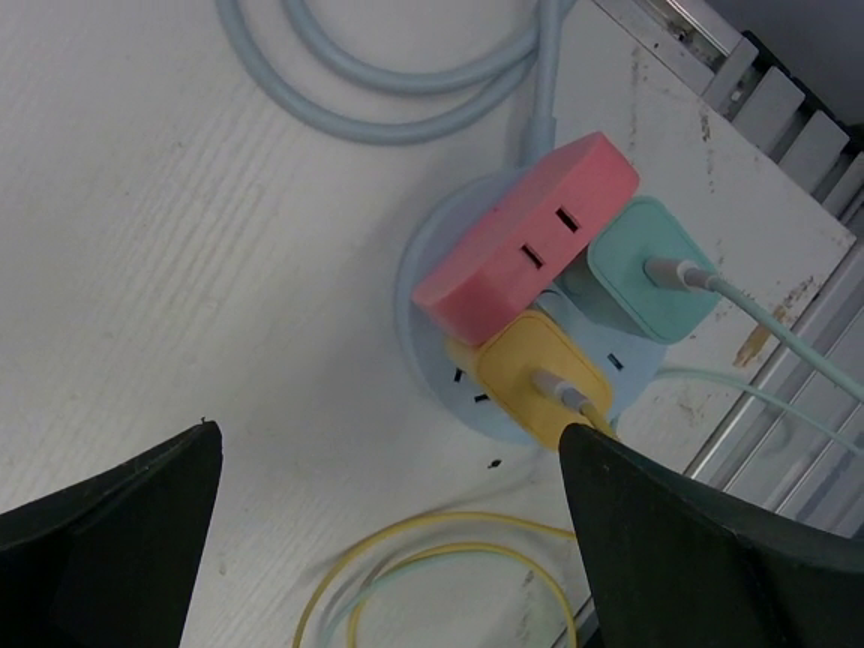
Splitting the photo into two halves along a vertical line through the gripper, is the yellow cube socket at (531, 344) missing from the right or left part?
Left.
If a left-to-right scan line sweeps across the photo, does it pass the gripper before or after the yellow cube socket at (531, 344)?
Before.
